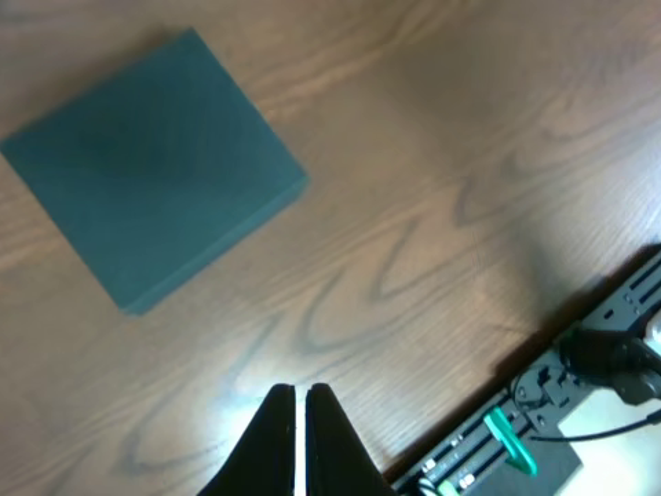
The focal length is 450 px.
What's the minimum gripper opening that fits around the dark teal matte cardboard box located at (x=159, y=170)? Tell me briefly.
=> Probably around 19.9 cm.
How far does the dark teal matte cardboard box located at (x=159, y=170) lie from the point of view of this shot? Tell me briefly.
=> Close to 39.1 cm.
